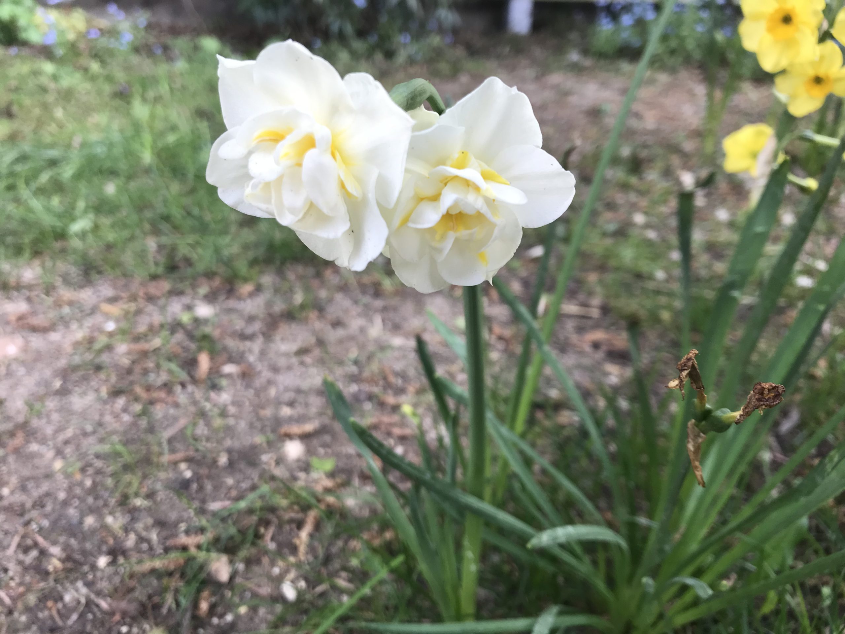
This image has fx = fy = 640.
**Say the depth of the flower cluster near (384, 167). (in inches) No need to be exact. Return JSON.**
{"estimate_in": 5}

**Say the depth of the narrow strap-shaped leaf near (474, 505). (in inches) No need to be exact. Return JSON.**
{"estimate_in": 8}

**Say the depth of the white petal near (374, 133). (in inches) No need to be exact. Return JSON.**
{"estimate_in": 5}

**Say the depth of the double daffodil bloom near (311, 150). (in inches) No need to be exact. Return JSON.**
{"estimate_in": 5}

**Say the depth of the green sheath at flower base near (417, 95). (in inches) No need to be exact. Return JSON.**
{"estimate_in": 5}

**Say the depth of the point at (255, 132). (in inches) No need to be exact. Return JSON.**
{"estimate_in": 5}

